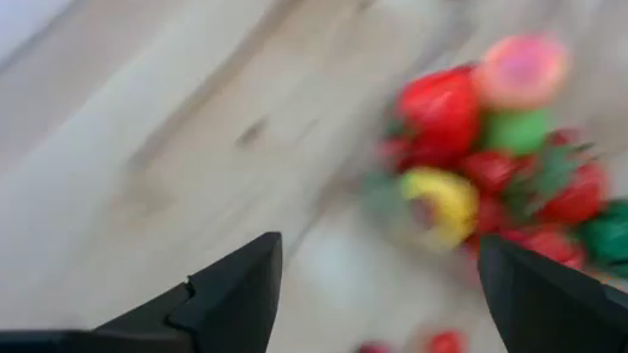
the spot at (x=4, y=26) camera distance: 0.262 m
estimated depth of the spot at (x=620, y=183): 0.333 m
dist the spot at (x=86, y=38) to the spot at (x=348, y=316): 0.252 m
